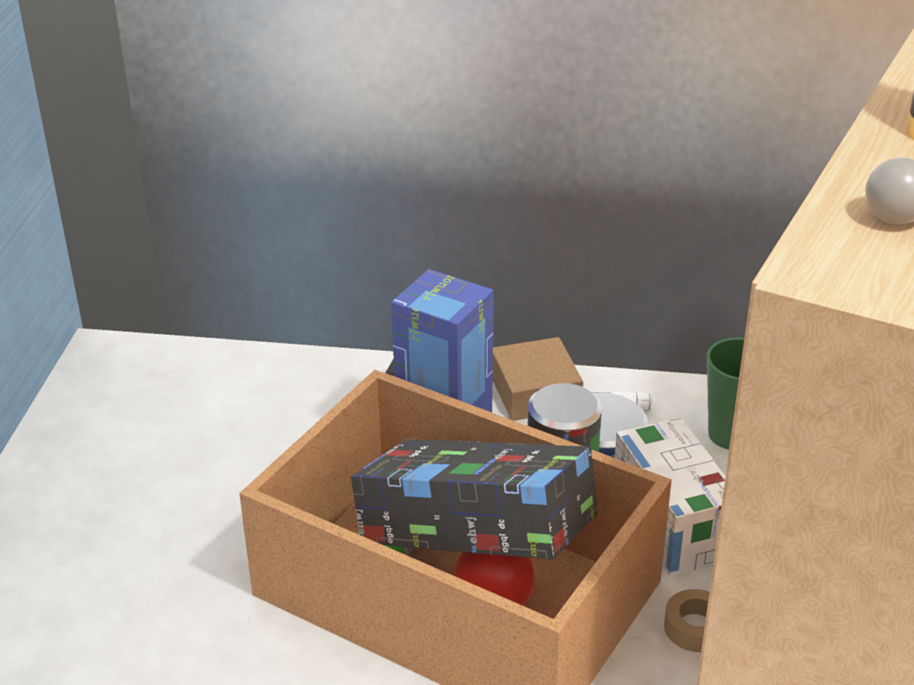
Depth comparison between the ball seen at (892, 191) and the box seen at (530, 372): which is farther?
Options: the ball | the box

the box

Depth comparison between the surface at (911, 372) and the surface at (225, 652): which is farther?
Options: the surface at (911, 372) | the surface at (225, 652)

the surface at (225, 652)

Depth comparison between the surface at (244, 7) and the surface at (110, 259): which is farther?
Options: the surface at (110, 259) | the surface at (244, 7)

the surface at (110, 259)

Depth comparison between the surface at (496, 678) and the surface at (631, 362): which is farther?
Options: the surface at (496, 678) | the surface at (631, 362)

the surface at (631, 362)

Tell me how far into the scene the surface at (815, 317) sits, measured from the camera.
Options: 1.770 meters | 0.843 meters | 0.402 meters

0.843 meters

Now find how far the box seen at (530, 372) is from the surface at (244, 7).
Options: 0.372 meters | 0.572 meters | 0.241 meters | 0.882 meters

0.572 meters

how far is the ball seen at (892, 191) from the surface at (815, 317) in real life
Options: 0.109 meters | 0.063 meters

0.109 meters

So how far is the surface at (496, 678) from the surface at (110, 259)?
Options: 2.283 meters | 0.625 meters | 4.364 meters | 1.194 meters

2.283 meters

